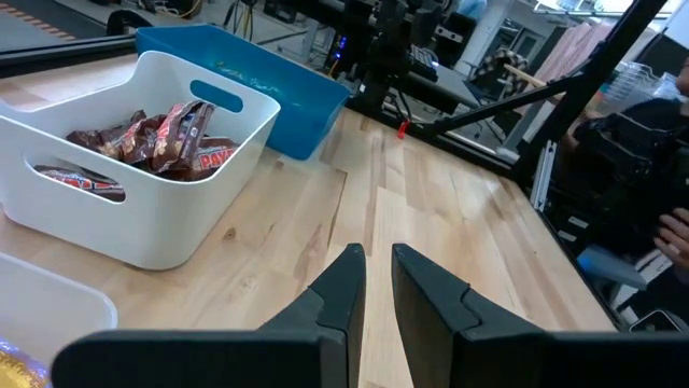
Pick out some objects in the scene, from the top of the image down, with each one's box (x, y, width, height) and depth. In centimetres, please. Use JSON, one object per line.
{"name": "blue plastic bin", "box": [137, 25, 213, 135], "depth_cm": 58.2}
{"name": "white plastic basket", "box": [0, 52, 280, 217], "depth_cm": 21.1}
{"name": "brown candy bar", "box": [170, 101, 45, 68], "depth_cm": 28.4}
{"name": "brown candy bar", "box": [151, 103, 34, 69], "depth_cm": 26.4}
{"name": "brown candy bar", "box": [67, 110, 79, 51], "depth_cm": 28.0}
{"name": "brown candy bar", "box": [122, 114, 44, 51], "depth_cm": 27.7}
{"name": "brown candy bar", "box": [160, 137, 78, 44], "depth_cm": 31.1}
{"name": "brown candy bar", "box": [33, 165, 92, 37], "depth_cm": 24.4}
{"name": "white plastic basket", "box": [0, 253, 117, 113], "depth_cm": 14.8}

